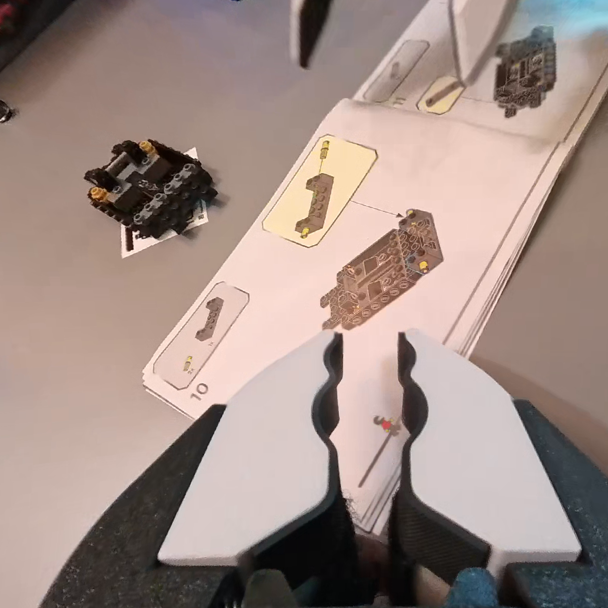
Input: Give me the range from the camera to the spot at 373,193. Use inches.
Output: 8.2 inches, roughly.
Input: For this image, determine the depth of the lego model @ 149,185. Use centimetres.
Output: Depth: 26.3 centimetres.
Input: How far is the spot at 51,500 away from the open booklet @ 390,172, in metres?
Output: Best guess: 0.216 metres.
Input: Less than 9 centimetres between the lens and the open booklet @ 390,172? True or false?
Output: False.
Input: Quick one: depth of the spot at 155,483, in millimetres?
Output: About 77 millimetres from the camera.
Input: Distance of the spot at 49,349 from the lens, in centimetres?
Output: It's roughly 23.3 centimetres from the lens.
